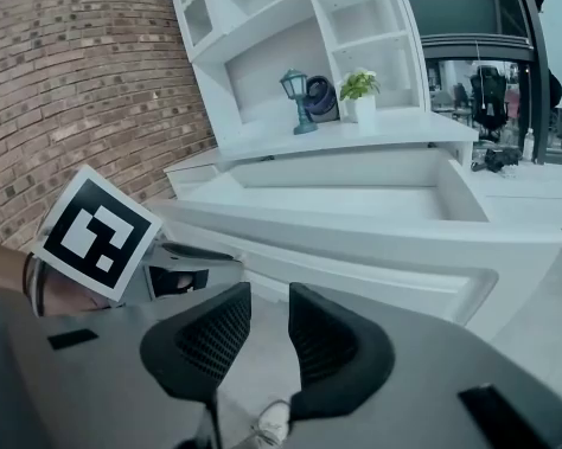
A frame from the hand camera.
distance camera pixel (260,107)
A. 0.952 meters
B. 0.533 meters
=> A
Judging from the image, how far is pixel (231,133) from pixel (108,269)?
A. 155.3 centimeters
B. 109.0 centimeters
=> B
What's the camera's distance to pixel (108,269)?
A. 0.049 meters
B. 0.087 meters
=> B
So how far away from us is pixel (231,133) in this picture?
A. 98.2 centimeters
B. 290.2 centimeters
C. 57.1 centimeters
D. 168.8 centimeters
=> A
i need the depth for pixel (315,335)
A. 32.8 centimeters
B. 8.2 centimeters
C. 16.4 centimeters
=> B
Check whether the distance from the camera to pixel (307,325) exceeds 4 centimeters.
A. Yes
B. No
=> A
